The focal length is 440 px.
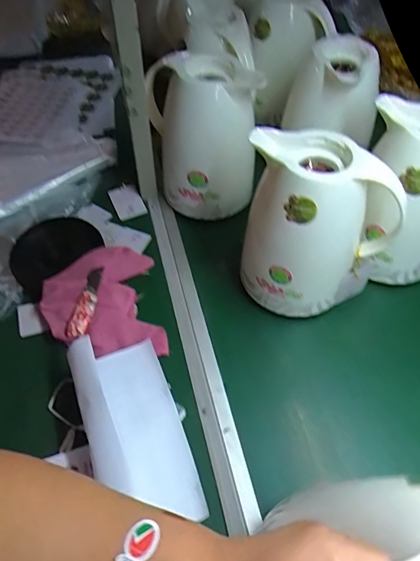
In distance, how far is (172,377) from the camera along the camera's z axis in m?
0.589

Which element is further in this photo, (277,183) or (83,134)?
(83,134)

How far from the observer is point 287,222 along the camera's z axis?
524 mm

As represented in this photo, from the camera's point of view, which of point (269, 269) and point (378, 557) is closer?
point (378, 557)

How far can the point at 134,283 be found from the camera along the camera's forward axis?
0.667m

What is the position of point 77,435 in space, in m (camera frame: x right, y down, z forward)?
(-0.164, 0.193, 0.544)

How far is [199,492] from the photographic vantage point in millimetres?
502

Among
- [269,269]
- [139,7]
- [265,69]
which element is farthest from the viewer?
[139,7]

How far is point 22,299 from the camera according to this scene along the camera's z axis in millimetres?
659

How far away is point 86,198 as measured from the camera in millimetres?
768

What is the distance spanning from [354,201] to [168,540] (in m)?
0.405

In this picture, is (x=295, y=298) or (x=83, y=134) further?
(x=83, y=134)

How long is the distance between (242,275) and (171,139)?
0.247m

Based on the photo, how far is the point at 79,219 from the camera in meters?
0.716

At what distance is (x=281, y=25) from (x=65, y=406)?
75.1 centimetres

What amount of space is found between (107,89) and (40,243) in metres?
0.499

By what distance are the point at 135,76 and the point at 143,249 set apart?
0.262m

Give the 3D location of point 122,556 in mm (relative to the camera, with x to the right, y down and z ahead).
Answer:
(-53, 166, 264)

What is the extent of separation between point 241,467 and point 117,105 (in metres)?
0.820

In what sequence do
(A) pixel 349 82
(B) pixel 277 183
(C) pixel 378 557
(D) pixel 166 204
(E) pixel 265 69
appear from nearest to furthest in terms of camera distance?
(C) pixel 378 557 < (B) pixel 277 183 < (A) pixel 349 82 < (D) pixel 166 204 < (E) pixel 265 69

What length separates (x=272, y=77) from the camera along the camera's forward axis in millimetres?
861

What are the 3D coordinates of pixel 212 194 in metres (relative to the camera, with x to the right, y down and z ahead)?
(0.003, -0.140, 0.719)

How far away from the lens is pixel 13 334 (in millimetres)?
630
